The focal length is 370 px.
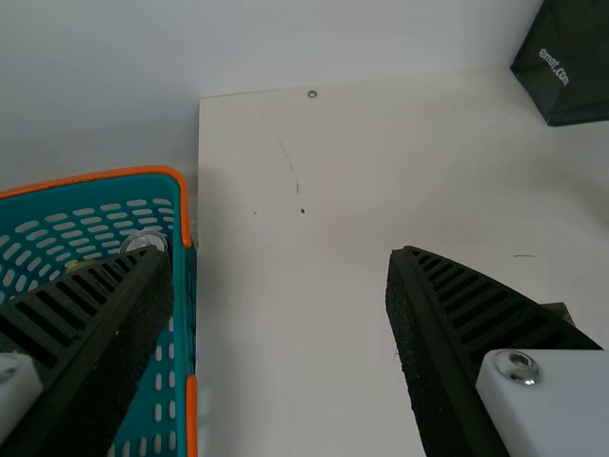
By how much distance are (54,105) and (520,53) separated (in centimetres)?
68.7

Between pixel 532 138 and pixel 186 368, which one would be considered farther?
pixel 532 138

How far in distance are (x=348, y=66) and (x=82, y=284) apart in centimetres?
52.1

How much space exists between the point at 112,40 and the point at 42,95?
144 mm

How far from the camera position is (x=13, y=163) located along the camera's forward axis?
597mm

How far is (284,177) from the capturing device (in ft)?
1.562

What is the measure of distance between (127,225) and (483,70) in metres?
0.570

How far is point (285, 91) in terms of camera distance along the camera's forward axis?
554mm

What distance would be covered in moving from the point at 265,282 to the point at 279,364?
0.285 feet

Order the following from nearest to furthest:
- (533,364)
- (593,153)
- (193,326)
(533,364)
(193,326)
(593,153)

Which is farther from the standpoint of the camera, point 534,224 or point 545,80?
point 545,80

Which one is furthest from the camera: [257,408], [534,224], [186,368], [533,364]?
[534,224]

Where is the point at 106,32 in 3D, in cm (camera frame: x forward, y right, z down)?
(45.5, -24.6, -23.5)

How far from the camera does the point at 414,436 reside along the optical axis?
12.88 inches

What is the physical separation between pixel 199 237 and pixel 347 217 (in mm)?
176

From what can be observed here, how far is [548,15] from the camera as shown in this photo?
48.6cm

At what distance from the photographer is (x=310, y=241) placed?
1.407 ft

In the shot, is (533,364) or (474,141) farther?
(474,141)

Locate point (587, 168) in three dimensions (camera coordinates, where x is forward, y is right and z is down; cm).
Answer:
(46.8, 36.1, -6.9)

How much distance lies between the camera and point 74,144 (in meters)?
0.593

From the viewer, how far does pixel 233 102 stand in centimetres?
54.6

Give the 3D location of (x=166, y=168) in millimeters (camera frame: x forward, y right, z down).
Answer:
(426, -159, -63)

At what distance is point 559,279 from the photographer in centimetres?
39.6
